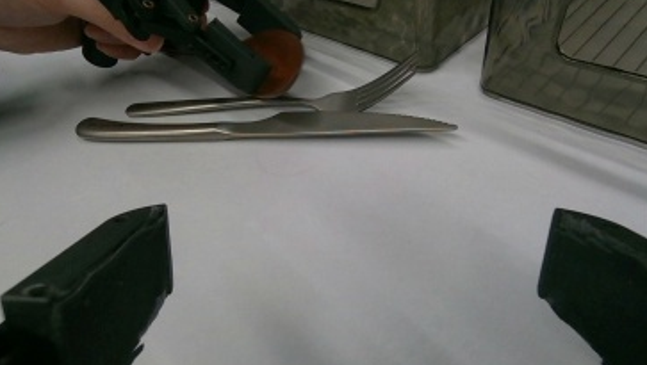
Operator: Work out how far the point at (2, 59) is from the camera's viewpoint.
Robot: 360mm
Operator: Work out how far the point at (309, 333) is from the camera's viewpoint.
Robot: 136mm
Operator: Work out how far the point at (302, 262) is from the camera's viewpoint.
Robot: 157mm
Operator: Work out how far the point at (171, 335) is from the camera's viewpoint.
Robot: 144mm
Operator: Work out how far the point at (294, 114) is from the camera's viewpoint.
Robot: 218mm
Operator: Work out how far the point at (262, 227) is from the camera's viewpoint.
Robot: 173mm
